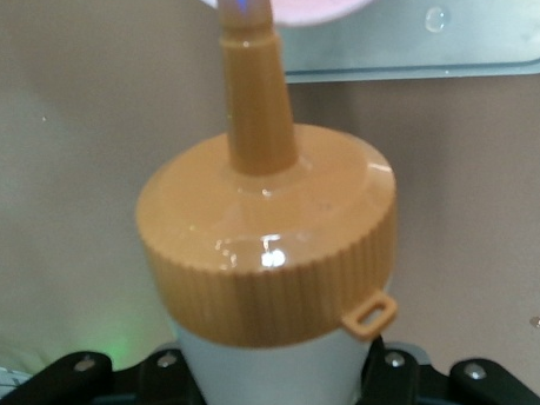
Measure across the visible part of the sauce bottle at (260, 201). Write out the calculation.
Actual span ≈ 4.4 cm
Edge pixels: (138, 202), (395, 200)
Apparent span = √((395 - 138)² + (202 - 200)²) = 257 px
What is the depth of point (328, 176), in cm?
7.7
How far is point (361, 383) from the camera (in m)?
0.111
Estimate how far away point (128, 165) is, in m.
0.303
